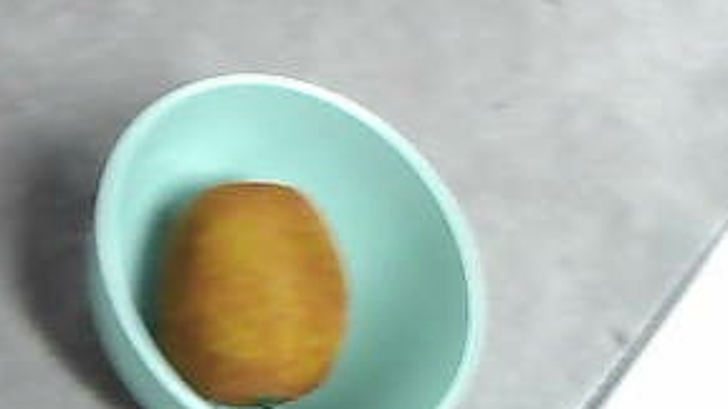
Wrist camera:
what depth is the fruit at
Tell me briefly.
Depth: 32.6 centimetres.
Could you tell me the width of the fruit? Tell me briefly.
Approximately 5.7 centimetres.
